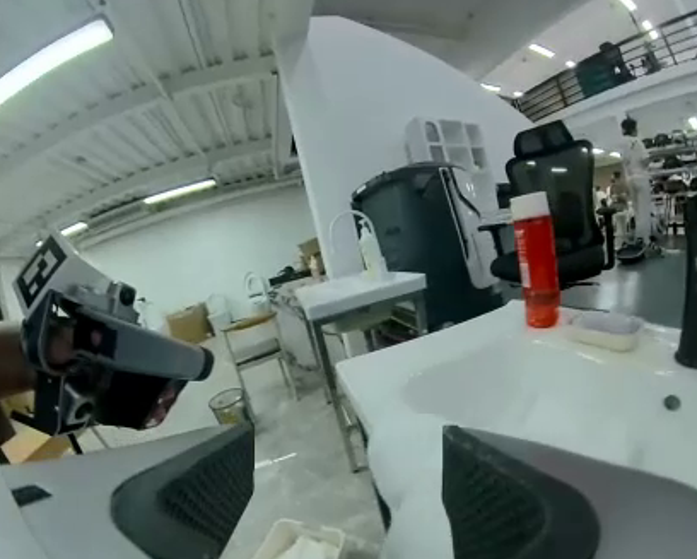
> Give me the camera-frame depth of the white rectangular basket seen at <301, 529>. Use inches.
25.0 in.
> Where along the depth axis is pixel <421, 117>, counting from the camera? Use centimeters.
272.8 cm.
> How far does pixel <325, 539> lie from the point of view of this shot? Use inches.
23.6 in.
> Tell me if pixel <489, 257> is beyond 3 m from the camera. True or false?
False.
